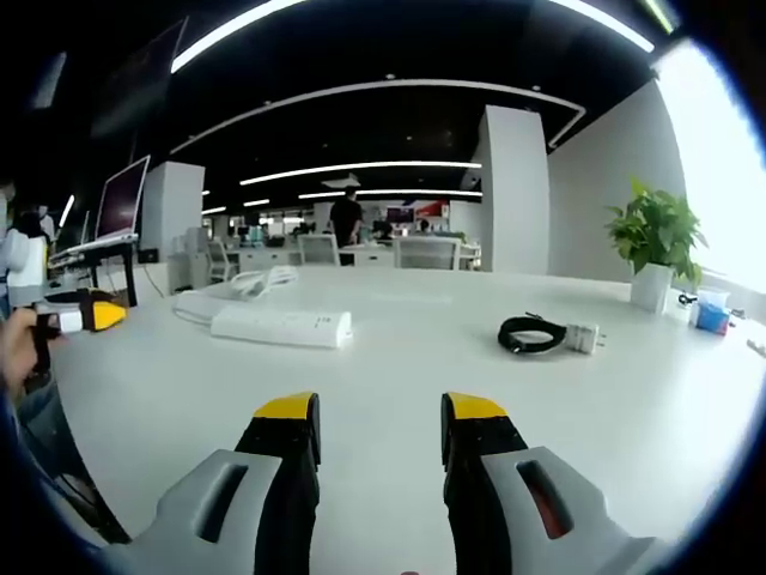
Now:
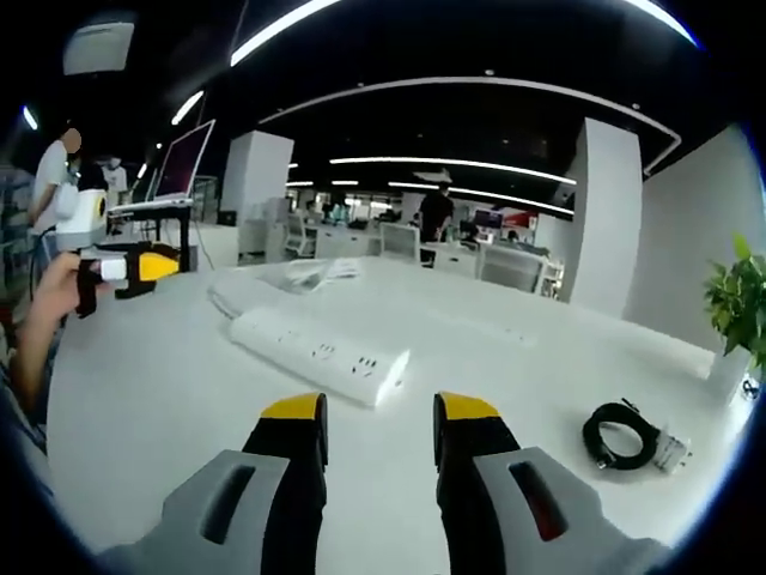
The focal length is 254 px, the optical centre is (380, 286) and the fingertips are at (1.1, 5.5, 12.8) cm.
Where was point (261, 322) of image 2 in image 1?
[234, 315]
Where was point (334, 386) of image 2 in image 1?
[302, 341]
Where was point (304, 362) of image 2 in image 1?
[276, 331]
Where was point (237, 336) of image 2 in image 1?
[216, 329]
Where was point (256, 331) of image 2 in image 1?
[233, 320]
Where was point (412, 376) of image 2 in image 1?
[358, 331]
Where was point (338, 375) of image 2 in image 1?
[304, 333]
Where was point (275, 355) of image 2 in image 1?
[252, 333]
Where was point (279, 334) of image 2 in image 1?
[253, 319]
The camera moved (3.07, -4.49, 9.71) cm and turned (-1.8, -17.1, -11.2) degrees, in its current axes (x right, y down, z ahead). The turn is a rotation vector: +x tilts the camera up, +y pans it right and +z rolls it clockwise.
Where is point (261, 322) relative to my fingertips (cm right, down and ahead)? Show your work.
In image 1: (234, 315)
Lens distortion: too large to triangulate
Depth ≈ 28.1 cm
Right of the camera ≈ -14.4 cm
Down from the camera ≈ 4.4 cm
Offset = (right, down, depth) − fingertips = (-14.4, 4.4, 28.1) − (1.1, 5.5, 12.8) = (-15.5, -1.1, 15.3) cm
Between the fingers? no
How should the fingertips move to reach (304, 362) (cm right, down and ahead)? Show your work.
In image 1: (276, 331)
Lens distortion: small
With the camera's turn undone = (276, 331) rotated by (1.8, 17.1, 11.2) degrees = (352, 307)
Shift in y = 307 − 362 = -55 px
Pixels from centre = 307 − 286 = 21 px
Depth = (focal length × move down − pixels from centre × move ahead) ÷ shift = (254 × (-4.49) − 21 × 9.71) ÷ (-55) = (-1140.46 − 203.91) ÷ (-55) = -1344.37 ÷ (-55) = 24.4 cm
Right of the camera ≈ -7.8 cm
Down from the camera ≈ 7.8 cm
Offset = (right, down, depth) − fingertips = (-7.8, 7.8, 24.4) − (1.1, 5.5, 12.8) = (-8.9, 2.3, 11.6) cm
Between the fingers? no
